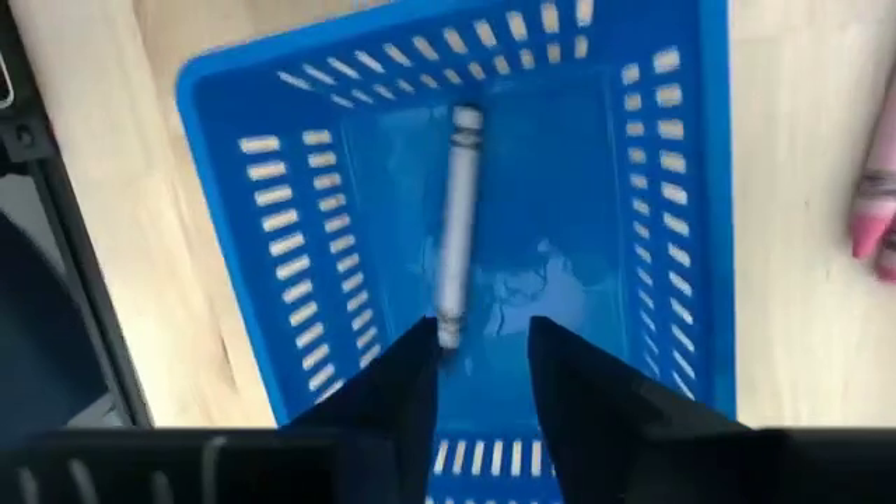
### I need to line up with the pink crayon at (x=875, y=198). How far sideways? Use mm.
104 millimetres to the right

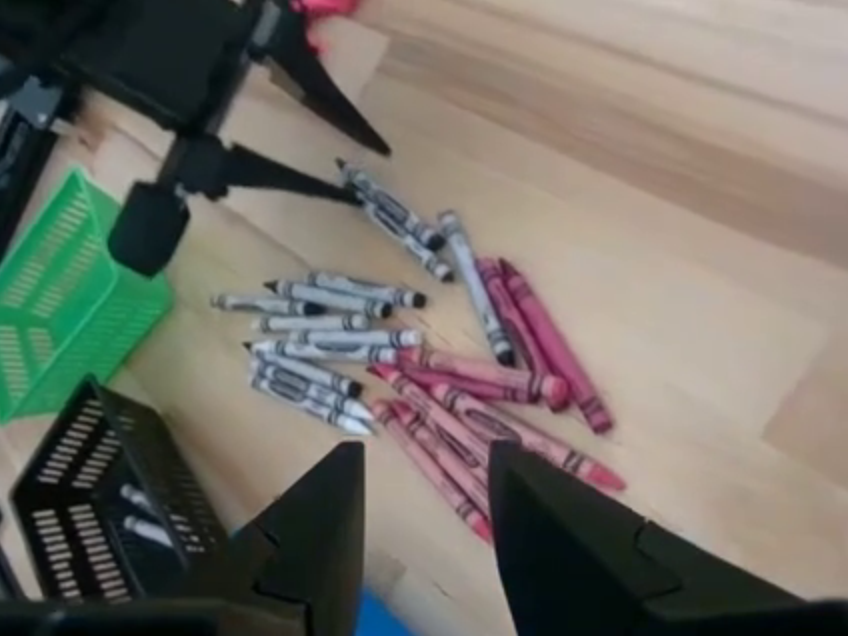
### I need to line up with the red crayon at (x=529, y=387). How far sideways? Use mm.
56 millimetres to the right

